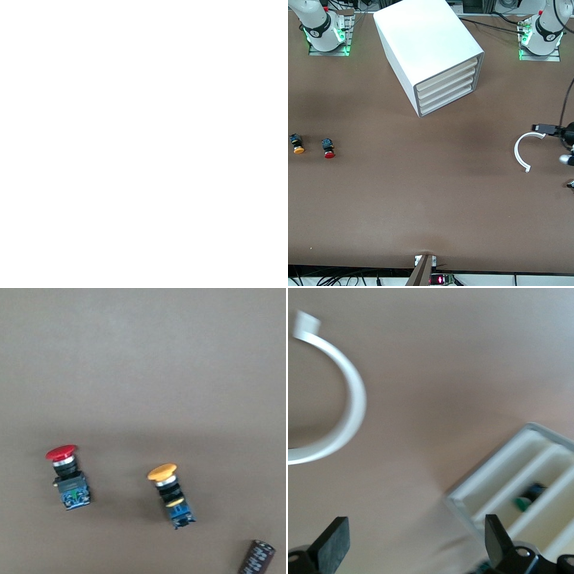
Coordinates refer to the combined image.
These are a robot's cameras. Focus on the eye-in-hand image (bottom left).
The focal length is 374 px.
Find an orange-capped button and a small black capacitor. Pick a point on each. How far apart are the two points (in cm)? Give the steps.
Orange-capped button: pixel (170, 491), depth ≈ 47.5 cm
Small black capacitor: pixel (257, 563), depth ≈ 50.2 cm
Offset across the image ≈ 15.7 cm
Depth offset = 50.2 - 47.5 = 2.7 cm
Straight-line distance = √(offset across the image² + depth offset²) = √(15.7² + 2.7²) = 15.9 cm
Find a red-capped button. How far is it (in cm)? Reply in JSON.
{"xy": [66, 475], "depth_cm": 47.0}
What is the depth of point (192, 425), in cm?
48.2
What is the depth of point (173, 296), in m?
0.445
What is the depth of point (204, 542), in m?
0.521
